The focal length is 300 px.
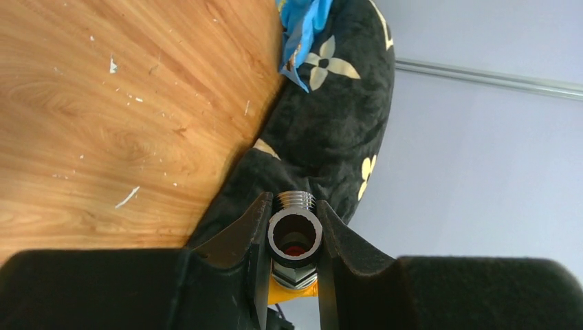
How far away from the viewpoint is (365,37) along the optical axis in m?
0.628

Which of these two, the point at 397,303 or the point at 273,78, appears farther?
the point at 273,78

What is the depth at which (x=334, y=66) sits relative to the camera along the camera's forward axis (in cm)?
60.8

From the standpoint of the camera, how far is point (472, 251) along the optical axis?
760 millimetres

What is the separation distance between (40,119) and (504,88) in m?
1.012

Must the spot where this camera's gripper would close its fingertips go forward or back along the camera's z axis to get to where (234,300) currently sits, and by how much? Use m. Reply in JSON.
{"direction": "back", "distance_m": 0.091}

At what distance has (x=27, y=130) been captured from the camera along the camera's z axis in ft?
0.725

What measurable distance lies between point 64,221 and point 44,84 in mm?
121

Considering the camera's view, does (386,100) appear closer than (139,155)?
No

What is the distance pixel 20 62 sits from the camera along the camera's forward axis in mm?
207

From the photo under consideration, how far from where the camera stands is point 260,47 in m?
0.497

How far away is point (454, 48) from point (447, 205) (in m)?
0.471

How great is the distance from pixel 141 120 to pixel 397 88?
31.03 inches

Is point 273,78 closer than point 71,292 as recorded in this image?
No

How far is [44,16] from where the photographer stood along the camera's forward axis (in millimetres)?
212

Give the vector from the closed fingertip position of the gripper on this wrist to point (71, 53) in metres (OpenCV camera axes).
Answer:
(-0.180, -0.110, 0.085)

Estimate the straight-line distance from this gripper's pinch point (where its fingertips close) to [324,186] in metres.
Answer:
0.382

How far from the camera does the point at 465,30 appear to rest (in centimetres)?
88.1

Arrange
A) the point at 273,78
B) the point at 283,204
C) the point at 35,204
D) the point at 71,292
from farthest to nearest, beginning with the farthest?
the point at 273,78
the point at 35,204
the point at 283,204
the point at 71,292

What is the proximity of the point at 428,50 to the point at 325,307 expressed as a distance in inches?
38.71

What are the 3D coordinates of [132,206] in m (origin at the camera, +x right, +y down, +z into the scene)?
(-0.186, 0.043, 0.333)

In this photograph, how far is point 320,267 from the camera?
10.7cm

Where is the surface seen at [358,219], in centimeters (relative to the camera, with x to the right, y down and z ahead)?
(17.7, 14.8, 85.0)

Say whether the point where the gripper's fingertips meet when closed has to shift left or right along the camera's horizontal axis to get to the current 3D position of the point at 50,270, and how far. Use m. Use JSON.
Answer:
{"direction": "left", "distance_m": 0.027}

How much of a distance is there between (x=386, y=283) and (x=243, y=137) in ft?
1.619

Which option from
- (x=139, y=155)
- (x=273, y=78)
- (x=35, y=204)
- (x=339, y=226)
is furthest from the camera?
(x=273, y=78)

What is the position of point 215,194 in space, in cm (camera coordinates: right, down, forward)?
(-13.3, 4.3, 48.7)
